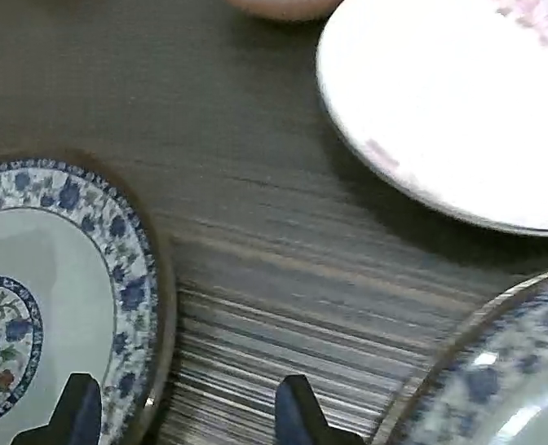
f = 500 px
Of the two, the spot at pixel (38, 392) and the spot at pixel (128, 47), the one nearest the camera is the spot at pixel (38, 392).
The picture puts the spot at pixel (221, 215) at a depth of 8 inches.
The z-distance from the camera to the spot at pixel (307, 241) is 8 inches.
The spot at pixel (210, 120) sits 10 inches from the camera.
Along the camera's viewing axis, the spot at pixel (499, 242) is 7 inches out.
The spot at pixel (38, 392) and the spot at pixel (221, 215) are 4 inches apart.
